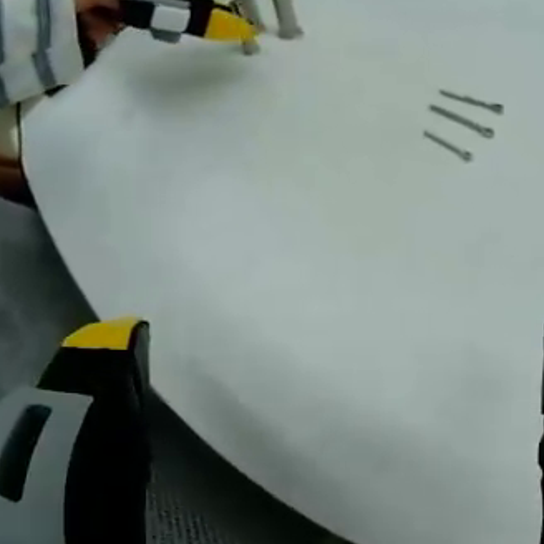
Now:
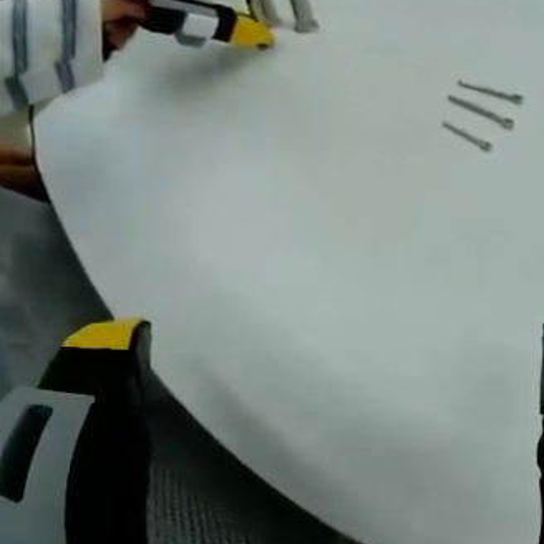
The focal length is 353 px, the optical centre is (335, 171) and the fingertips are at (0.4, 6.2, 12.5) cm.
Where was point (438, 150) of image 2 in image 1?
[423, 156]
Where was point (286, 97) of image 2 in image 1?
[271, 102]
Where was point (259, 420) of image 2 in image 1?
[257, 421]
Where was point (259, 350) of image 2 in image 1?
[248, 354]
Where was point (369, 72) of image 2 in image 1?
[352, 79]
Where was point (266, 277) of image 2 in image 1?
[252, 281]
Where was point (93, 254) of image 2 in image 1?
[79, 257]
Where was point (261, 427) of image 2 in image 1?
[258, 428]
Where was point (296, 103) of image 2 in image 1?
[280, 110]
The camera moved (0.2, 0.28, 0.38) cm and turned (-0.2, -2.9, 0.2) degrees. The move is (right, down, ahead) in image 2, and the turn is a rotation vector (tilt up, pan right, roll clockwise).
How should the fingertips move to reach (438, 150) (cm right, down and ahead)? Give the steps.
Match in image 1: (423, 156)
Lens distortion: small
Without the rotation = (423, 156) rotated by (0.2, 2.9, -0.2) degrees = (442, 154)
Parallax in x = 442 - 438 = 4 px, too small to triangulate
Depth ≈ 21.9 cm
Right of the camera ≈ 6.6 cm
Down from the camera ≈ -1.4 cm
Offset = (right, down, depth) - fingertips = (6.6, -1.4, 21.9) - (0.4, 6.2, 12.5) = (6.2, -7.6, 9.4) cm
Between the fingers? no
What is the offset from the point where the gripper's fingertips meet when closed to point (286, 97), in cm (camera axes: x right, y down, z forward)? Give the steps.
Match in image 1: (271, 102)
Lens distortion: small
Without the rotation = (271, 102) rotated by (0.2, 2.9, -0.2) degrees = (289, 101)
Parallax in y = 101 - 97 = 4 px, too small to triangulate
Depth ≈ 28.6 cm
Right of the camera ≈ -4.1 cm
Down from the camera ≈ -6.2 cm
Offset = (right, down, depth) - fingertips = (-4.1, -6.2, 28.6) - (0.4, 6.2, 12.5) = (-4.5, -12.4, 16.1) cm
Between the fingers? no
